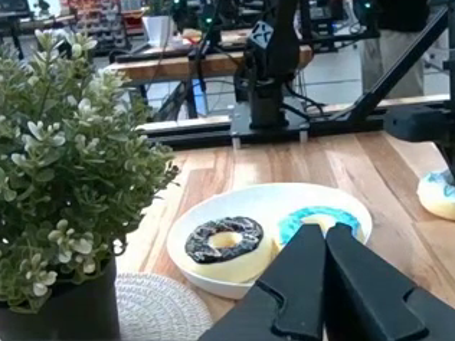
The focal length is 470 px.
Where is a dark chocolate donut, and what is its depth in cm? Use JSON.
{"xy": [242, 225], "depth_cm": 43.3}
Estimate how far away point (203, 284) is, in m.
0.39
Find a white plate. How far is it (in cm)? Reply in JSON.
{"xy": [264, 202], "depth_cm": 53.1}
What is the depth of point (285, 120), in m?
0.78
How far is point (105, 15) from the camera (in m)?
3.36
